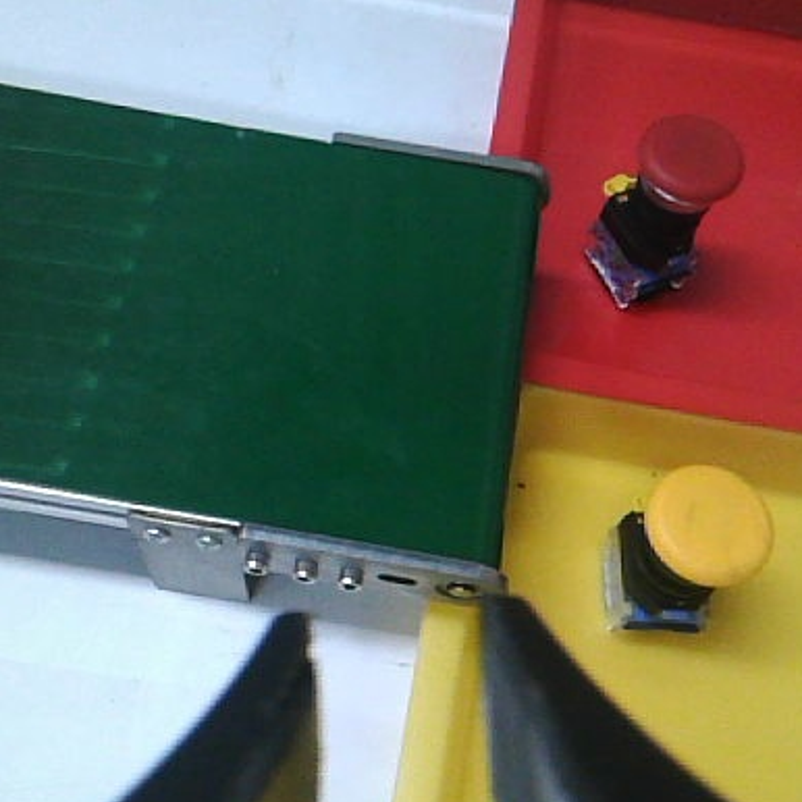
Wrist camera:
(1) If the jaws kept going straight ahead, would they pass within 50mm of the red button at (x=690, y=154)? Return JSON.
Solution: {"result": false}
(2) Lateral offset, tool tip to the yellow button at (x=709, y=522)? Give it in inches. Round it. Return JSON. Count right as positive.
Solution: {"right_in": 4}
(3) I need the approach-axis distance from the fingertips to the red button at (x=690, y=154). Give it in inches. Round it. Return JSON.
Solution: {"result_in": 11}
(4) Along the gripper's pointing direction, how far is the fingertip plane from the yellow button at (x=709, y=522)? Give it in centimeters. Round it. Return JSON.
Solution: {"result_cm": 18}
